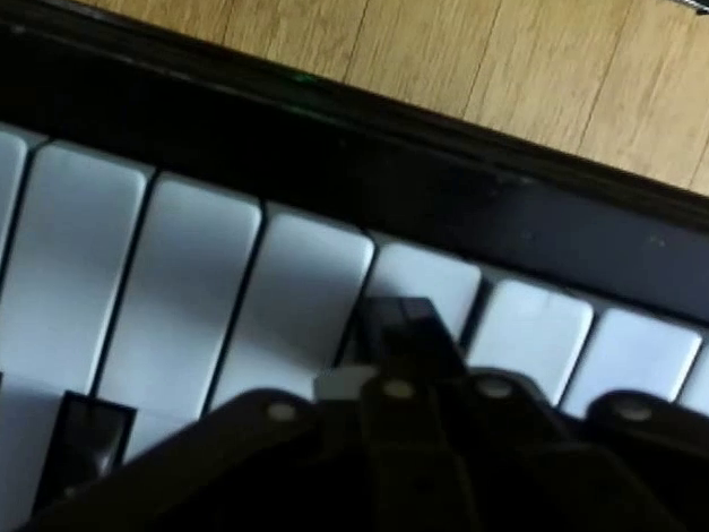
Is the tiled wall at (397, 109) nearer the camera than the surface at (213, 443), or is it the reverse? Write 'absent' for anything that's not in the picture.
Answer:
absent
Where in the image can you see a white key? Write 'absent' for anything that's not in the picture.
Answer:
(421, 272)
The surface at (443, 439) is how far from the camera?
Answer:
11.3 centimetres
